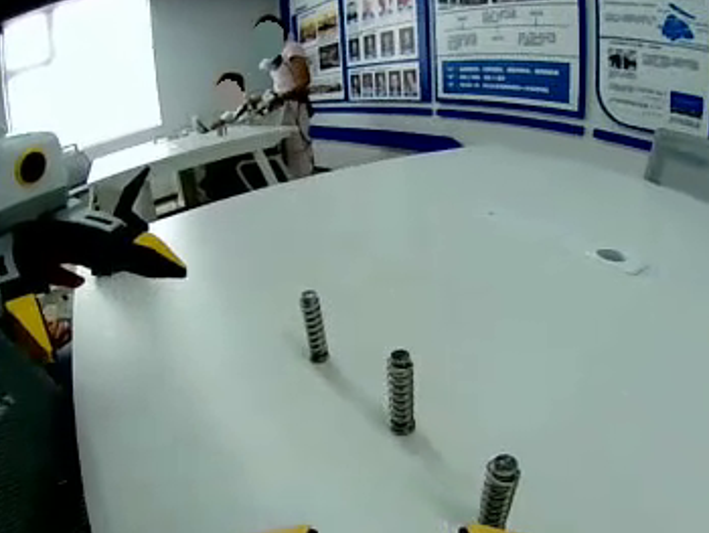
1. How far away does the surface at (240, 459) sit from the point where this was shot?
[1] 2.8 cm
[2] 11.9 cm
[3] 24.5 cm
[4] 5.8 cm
3
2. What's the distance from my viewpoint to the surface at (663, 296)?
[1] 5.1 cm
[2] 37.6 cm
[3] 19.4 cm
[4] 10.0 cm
2
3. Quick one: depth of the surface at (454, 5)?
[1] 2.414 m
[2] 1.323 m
1
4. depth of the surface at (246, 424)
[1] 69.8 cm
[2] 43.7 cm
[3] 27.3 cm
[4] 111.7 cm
3
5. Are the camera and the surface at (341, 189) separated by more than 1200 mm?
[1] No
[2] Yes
1
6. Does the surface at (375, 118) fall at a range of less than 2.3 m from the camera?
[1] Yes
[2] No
2
